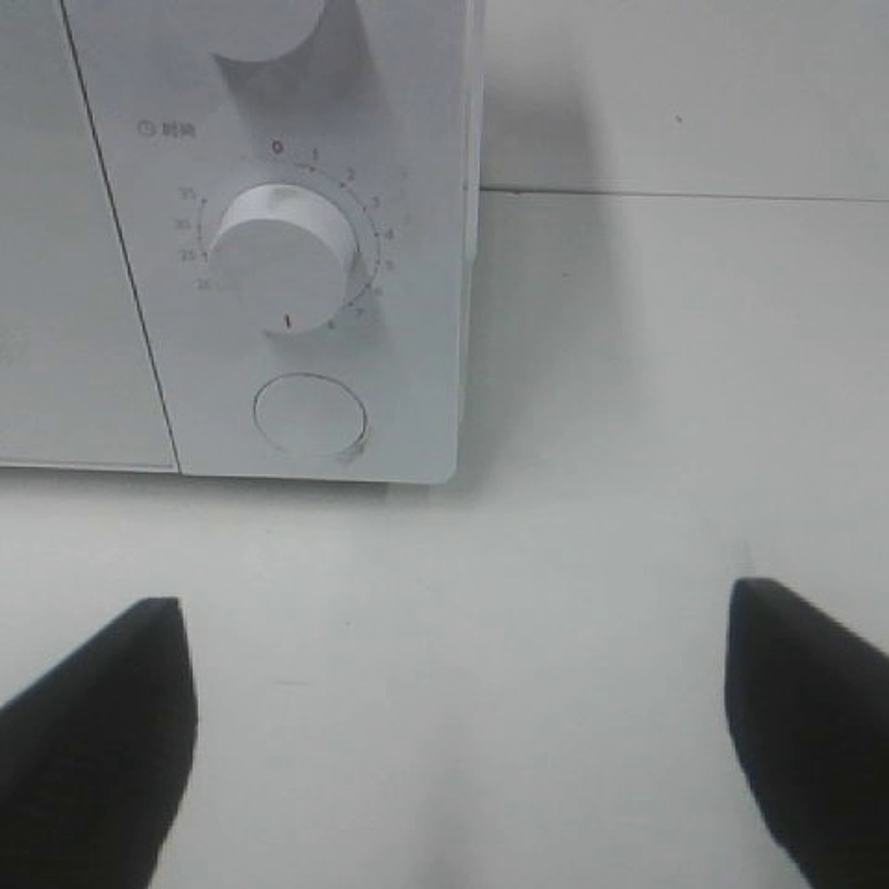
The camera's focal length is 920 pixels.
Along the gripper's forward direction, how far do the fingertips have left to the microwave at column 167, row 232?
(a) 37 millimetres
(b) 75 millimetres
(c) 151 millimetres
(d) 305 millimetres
c
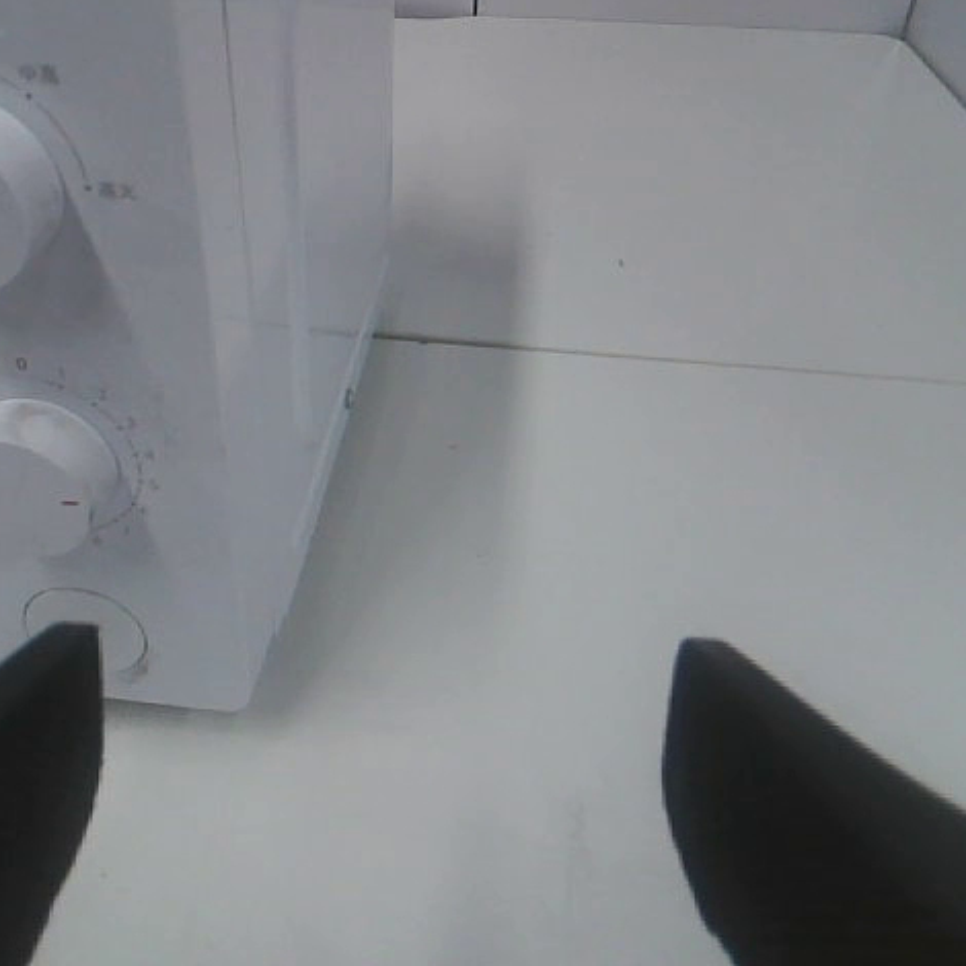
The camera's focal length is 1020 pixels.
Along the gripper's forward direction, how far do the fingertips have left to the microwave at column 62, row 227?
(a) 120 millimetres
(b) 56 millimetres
a
